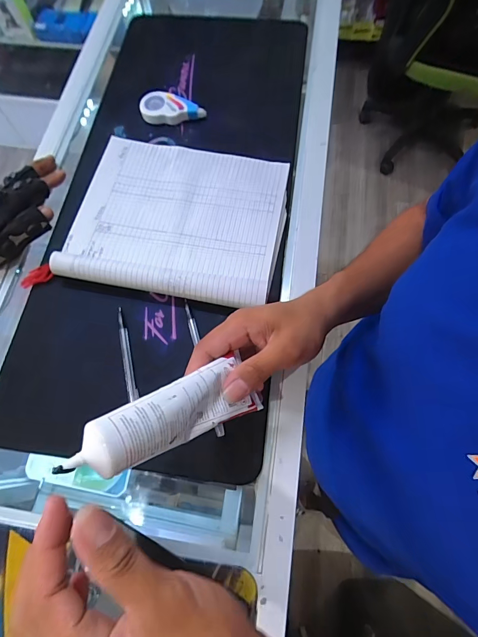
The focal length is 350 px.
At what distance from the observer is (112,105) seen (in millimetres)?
485

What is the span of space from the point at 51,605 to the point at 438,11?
184.8cm

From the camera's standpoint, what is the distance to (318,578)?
3.818 ft

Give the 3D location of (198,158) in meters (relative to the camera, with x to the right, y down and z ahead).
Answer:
(-0.054, -0.213, 0.468)

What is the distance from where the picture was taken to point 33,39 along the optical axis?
1152 millimetres

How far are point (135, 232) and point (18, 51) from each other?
1431mm

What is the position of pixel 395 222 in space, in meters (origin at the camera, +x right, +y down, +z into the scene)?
(0.189, -0.116, 0.422)

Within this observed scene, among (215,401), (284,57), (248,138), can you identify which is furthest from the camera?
(284,57)

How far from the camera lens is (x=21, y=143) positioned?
1.59 meters

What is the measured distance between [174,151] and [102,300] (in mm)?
221

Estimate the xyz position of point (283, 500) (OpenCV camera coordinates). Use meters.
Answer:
(0.042, 0.174, 0.335)

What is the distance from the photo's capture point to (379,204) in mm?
1612

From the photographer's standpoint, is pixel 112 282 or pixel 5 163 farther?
pixel 5 163

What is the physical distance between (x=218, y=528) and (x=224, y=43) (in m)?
0.78

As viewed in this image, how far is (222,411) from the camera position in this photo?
11.16 inches

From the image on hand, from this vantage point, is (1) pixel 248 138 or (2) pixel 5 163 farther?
(2) pixel 5 163

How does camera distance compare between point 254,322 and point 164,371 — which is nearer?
point 254,322

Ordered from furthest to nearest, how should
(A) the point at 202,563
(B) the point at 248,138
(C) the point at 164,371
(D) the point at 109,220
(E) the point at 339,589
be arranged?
(E) the point at 339,589, (B) the point at 248,138, (D) the point at 109,220, (C) the point at 164,371, (A) the point at 202,563

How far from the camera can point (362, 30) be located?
67.70 inches

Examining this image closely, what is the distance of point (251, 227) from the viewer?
422mm

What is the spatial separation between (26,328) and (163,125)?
0.32m

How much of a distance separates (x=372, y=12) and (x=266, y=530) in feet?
7.26

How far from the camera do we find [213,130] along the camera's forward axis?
19.49 inches
